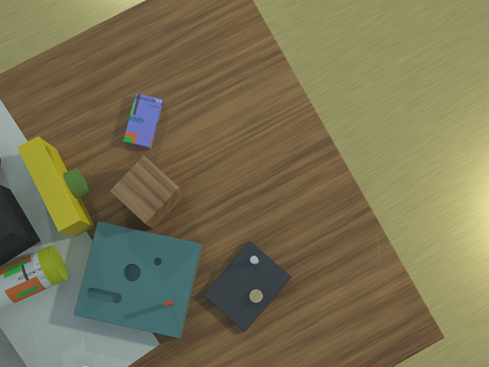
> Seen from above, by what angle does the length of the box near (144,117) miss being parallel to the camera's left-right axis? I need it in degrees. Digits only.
77
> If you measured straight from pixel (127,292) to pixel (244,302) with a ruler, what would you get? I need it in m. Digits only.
0.13
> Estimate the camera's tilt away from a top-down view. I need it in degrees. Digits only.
10
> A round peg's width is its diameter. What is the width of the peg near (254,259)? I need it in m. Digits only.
0.01
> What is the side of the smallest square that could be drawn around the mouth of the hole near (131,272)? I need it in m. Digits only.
0.02
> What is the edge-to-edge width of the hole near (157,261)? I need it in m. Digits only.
0.01
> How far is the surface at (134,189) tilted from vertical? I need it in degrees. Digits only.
90
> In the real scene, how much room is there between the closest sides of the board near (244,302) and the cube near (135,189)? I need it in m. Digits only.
0.10
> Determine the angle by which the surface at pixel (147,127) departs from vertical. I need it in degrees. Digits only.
90
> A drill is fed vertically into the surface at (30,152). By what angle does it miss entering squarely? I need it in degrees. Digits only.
0
